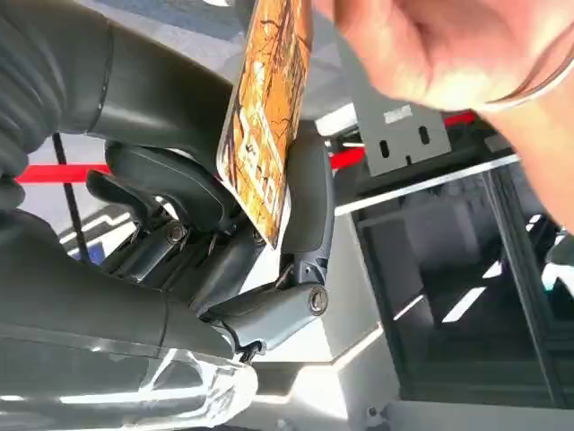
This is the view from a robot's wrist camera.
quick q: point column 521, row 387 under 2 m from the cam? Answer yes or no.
no
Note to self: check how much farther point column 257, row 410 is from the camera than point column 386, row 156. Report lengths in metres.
2.76
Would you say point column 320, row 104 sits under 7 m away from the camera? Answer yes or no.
yes
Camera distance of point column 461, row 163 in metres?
0.92
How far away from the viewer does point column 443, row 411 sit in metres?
3.27
